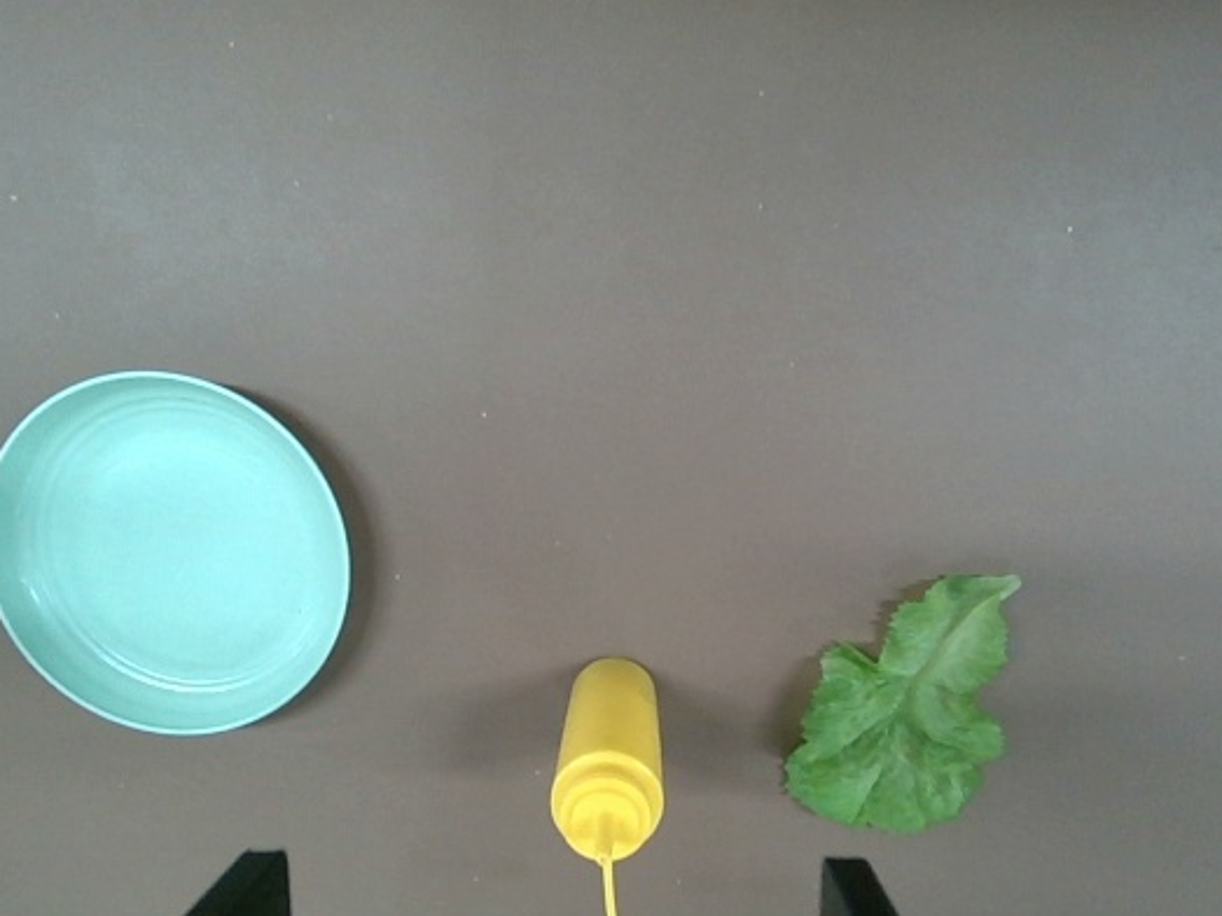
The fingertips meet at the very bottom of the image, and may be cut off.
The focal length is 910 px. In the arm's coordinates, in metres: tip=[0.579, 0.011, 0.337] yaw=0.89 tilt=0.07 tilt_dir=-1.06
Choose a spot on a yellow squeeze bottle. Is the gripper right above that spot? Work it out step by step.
Yellow squeeze bottle: at (608, 776)
Going straight down, the gripper lands at: (611, 547)
Offset right in the picture ≈ 0.003 m
Offset up in the picture ≈ -0.047 m
Picture right, in the arm's axes = (cos(yaw), sin(yaw)) = (cos(0.89), sin(0.89)) = (0.629, 0.777)
Picture up, in the arm's axes = (-sin(yaw), cos(yaw)) = (-0.777, 0.629)
Move = offset right × picture right + offset up × picture up = 0.003 × (0.629, 0.777) + (-0.047) × (-0.777, 0.629) = (0.038, -0.027) m
New position = tip + move = (0.579, 0.011) + (0.038, -0.027) = (0.617, -0.016) m
Length of the move = √(0.038² + (-0.027)²) = 0.047 m
Lined up (within 0.02 m)? 0.047 ≥ 0.02, so no
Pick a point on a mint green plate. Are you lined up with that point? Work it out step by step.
Mint green plate: at (162, 538)
Going straight down, the gripper lands at: (611, 547)
Offset right in the picture ≈ -0.247 m
Offset up in the picture ≈ 0.007 m
Picture right, in the arm's axes = (cos(yaw), sin(yaw)) = (cos(0.89), sin(0.89)) = (0.629, 0.777)
Picture up, in the arm's axes = (-sin(yaw), cos(yaw)) = (-0.777, 0.629)
Move = offset right × picture right + offset up × picture up = -0.247 × (0.629, 0.777) + 0.007 × (-0.777, 0.629) = (-0.161, -0.188) m
New position = tip + move = (0.579, 0.011) + (-0.161, -0.188) = (0.418, -0.177) m
Length of the move = √((-0.161)² + (-0.188)²) = 0.248 m
Lined up (within 0.02 m)? 0.248 ≥ 0.02, so no
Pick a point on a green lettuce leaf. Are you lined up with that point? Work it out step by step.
Green lettuce leaf: at (900, 741)
Going straight down, the gripper lands at: (611, 547)
Offset right in the picture ≈ 0.161 m
Offset up in the picture ≈ -0.110 m
Picture right, in the arm's axes = (cos(yaw), sin(yaw)) = (cos(0.89), sin(0.89)) = (0.629, 0.777)
Picture up, in the arm's axes = (-sin(yaw), cos(yaw)) = (-0.777, 0.629)
Move = offset right × picture right + offset up × picture up = 0.161 × (0.629, 0.777) + (-0.110) × (-0.777, 0.629) = (0.187, 0.056) m
New position = tip + move = (0.579, 0.011) + (0.187, 0.056) = (0.766, 0.067) m
Length of the move = √(0.187² + 0.056²) = 0.195 m
Lined up (within 0.02 m)? 0.195 ≥ 0.02, so no
